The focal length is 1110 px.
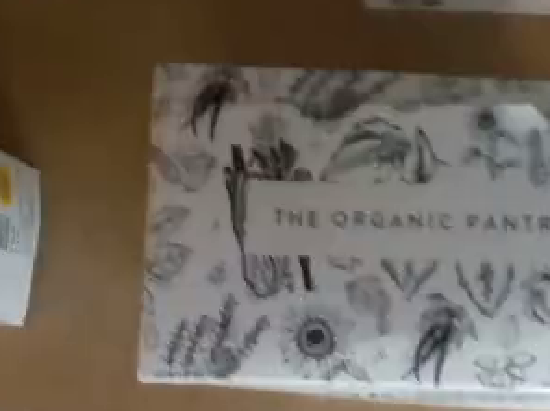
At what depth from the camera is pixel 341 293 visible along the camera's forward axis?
21.2 centimetres

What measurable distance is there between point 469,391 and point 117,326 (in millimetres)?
217

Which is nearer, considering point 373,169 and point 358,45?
point 373,169

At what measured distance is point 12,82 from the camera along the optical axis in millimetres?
432

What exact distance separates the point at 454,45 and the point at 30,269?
0.573 feet

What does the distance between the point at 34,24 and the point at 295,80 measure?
236 mm

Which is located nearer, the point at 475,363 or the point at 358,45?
the point at 475,363

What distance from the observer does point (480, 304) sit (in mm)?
206

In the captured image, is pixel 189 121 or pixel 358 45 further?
pixel 358 45

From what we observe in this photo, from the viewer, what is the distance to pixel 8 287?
0.397m

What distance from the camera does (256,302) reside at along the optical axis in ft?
0.707

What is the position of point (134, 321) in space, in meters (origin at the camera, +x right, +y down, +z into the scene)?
(-0.051, 0.042, 0.410)

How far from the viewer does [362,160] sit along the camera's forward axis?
0.700 feet

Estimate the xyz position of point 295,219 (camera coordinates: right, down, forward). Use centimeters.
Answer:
(0.4, 0.3, 21.5)

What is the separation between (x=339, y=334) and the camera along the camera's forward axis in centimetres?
21.2

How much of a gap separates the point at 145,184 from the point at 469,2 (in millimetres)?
135

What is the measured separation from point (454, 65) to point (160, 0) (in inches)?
4.51

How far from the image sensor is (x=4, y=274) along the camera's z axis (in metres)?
0.392

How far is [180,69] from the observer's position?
228 mm

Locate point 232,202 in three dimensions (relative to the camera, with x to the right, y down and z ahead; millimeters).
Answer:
(-8, -1, 219)

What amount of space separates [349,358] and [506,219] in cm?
4.0
